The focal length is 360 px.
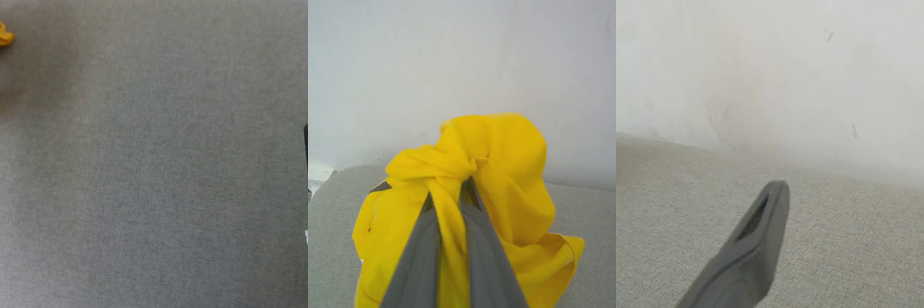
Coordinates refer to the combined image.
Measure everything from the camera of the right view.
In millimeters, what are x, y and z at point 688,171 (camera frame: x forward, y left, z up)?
(435, 86, -20)

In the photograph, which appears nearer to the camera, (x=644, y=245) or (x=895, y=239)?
(x=895, y=239)

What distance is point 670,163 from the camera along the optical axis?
46.7cm

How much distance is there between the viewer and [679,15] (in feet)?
1.956

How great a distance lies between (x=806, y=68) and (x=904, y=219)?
0.279 m

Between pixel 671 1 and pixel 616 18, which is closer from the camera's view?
pixel 671 1

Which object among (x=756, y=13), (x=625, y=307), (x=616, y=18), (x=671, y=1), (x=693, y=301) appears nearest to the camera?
(x=693, y=301)

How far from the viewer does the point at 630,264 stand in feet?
0.956

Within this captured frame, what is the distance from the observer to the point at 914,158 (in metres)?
0.463

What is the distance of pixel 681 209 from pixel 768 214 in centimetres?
26.6

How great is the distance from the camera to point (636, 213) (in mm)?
358

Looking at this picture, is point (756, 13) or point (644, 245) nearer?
point (644, 245)

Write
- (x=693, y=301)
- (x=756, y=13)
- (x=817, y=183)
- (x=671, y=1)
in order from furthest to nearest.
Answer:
(x=671, y=1) > (x=756, y=13) > (x=817, y=183) > (x=693, y=301)

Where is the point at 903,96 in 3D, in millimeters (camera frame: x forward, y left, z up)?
(438, -165, 74)

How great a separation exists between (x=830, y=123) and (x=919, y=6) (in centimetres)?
19.8

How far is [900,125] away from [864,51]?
0.104 m

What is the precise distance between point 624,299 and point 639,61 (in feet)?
1.707

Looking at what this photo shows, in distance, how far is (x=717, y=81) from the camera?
61.3 centimetres

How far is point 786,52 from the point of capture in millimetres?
513

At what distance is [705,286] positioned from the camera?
0.263 feet

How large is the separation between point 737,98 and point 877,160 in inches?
9.57

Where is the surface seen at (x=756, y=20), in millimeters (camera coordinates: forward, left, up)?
(520, 15, 180)

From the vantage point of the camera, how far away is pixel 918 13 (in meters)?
0.386
